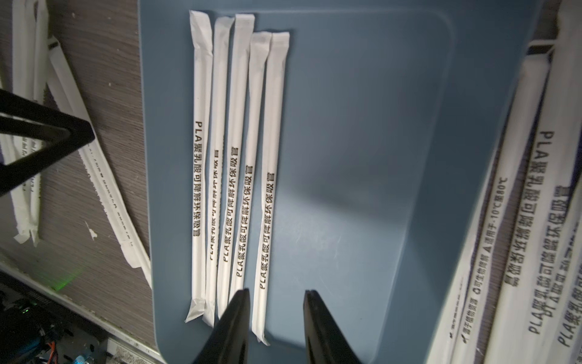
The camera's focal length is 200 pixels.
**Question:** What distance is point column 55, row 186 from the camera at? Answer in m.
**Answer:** 0.220

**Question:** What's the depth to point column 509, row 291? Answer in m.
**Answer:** 0.129

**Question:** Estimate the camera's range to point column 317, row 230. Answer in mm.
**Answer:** 153

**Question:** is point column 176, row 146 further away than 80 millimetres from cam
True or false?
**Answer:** True.

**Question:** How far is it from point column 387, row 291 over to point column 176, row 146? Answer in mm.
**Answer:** 182

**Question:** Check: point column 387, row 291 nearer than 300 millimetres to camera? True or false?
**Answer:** True.

